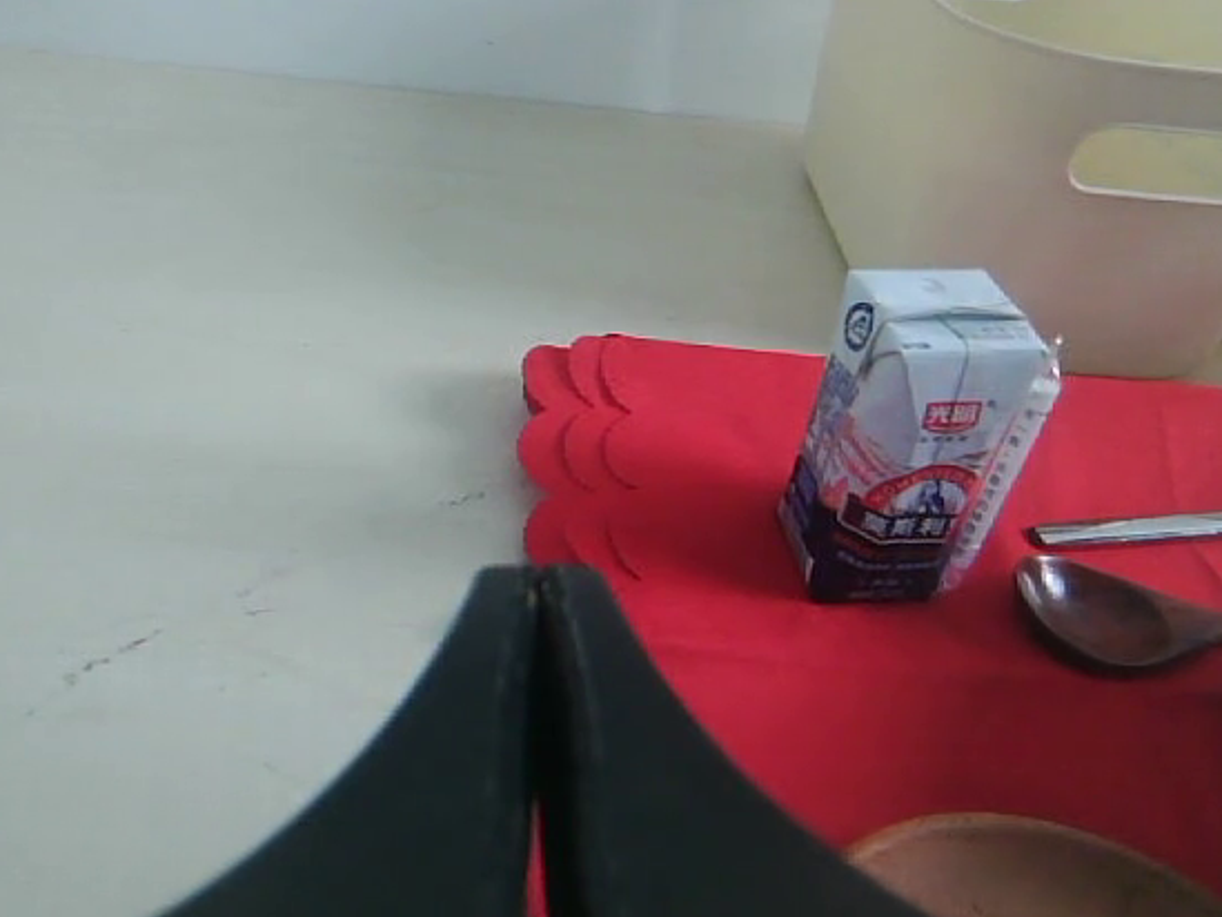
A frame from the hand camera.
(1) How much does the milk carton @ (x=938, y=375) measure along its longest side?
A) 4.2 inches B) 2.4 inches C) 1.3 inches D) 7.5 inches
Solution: A
